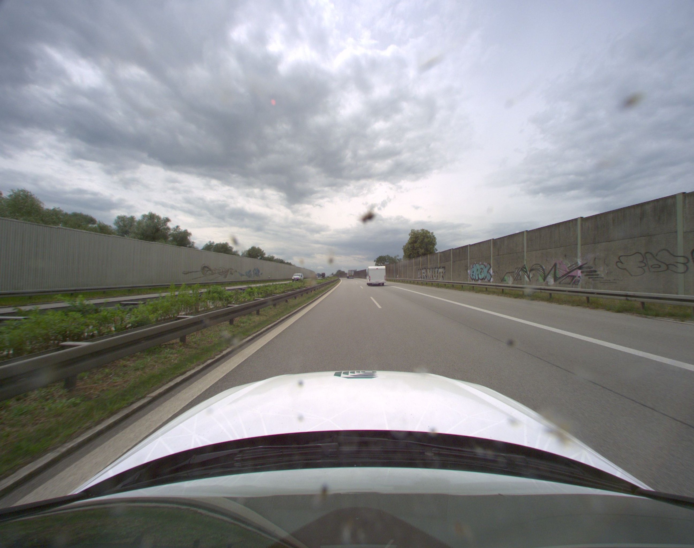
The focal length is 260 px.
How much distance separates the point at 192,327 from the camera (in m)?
4.88

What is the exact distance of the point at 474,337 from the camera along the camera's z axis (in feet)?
19.8

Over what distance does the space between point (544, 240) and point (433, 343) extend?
589 inches

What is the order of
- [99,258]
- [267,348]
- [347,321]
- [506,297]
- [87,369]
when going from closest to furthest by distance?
[87,369], [267,348], [347,321], [506,297], [99,258]

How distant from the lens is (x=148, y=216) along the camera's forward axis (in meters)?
60.4

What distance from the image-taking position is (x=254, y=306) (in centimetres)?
803

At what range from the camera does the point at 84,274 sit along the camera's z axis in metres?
18.4

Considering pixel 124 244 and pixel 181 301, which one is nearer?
pixel 181 301

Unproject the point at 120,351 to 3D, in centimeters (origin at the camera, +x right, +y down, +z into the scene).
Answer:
(-298, 100, 334)

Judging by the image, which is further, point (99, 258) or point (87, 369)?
point (99, 258)

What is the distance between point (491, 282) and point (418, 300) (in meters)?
10.5

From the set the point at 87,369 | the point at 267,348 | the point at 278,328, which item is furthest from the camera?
the point at 278,328

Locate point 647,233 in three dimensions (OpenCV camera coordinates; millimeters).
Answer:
(12028, -1562, 10576)

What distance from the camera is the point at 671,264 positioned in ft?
32.1

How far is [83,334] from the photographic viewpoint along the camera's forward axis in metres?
3.82

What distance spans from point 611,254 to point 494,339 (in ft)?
36.0

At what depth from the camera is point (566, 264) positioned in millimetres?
14358

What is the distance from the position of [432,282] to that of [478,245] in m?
8.24

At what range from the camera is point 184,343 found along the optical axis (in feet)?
16.8

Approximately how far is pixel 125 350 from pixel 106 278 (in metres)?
23.1

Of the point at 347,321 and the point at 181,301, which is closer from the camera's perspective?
the point at 181,301

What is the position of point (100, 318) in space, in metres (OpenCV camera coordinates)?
(-4.02, 0.73, 4.16)

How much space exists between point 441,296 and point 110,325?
1543 centimetres
